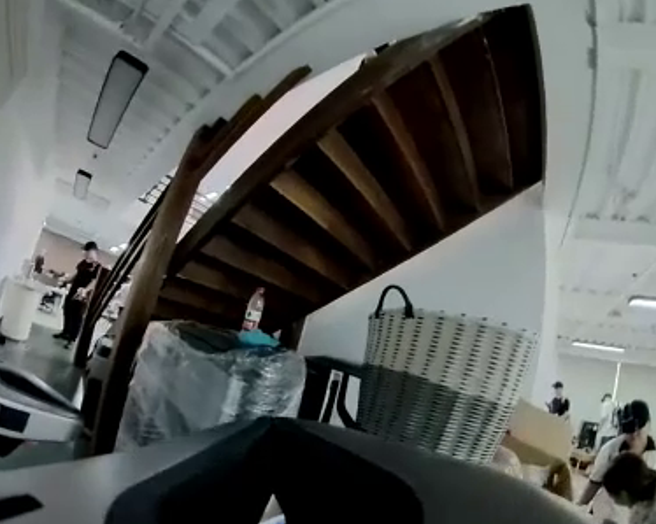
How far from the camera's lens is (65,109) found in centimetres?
165.2

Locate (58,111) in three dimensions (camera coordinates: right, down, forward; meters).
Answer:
(-2.566, -1.653, 1.651)

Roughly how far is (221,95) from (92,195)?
3.789 meters

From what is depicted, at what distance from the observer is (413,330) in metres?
0.540

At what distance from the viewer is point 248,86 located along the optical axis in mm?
1339

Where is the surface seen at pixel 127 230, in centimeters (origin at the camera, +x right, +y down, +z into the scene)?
(-400.4, -74.8, 440.6)

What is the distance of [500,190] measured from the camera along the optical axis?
1805 mm

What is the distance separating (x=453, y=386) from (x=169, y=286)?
5.569 feet

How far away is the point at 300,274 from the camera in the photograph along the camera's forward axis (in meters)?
2.046

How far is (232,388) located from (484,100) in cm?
171.2

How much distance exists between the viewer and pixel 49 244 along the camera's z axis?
3.871 m

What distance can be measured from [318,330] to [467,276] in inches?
49.04

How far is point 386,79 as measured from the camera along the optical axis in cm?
95.9

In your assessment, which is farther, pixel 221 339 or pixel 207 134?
pixel 207 134

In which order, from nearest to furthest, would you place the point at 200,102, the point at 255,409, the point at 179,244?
the point at 255,409 → the point at 179,244 → the point at 200,102

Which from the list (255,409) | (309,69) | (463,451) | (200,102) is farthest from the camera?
(200,102)

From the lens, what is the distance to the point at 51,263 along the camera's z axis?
391.4 centimetres

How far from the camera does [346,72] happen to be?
47.10 inches

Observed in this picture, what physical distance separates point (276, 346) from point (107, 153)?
317.9 cm

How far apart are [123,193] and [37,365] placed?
2.722 m

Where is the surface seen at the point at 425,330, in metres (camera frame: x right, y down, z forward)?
(0.198, 0.133, 0.521)

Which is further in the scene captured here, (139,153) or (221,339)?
(139,153)
